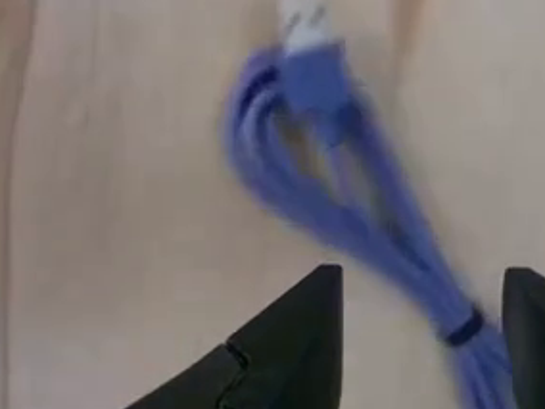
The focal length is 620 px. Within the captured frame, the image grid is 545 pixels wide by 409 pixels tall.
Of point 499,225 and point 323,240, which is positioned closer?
point 323,240

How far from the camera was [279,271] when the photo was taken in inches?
6.51

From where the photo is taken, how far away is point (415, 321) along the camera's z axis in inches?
7.15

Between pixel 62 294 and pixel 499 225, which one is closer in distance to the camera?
pixel 62 294

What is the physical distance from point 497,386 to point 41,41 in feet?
0.518

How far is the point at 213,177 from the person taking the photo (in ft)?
0.511

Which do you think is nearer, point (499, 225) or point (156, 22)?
point (156, 22)

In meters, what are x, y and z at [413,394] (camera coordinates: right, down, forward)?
(0.043, 0.058, 0.185)

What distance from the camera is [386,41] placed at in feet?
0.543

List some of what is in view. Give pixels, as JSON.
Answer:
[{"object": "coiled purple USB cable", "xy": [344, 206]}]

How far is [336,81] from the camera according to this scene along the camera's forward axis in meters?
0.149

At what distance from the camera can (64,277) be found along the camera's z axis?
14.8 cm

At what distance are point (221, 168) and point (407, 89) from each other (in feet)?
0.185

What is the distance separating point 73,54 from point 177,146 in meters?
0.030

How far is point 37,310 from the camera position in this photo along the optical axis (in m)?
0.147

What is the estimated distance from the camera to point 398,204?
16.4 cm

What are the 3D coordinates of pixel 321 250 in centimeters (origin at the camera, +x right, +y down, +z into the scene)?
(1.4, 1.2, 16.8)

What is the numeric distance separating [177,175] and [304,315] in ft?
0.254
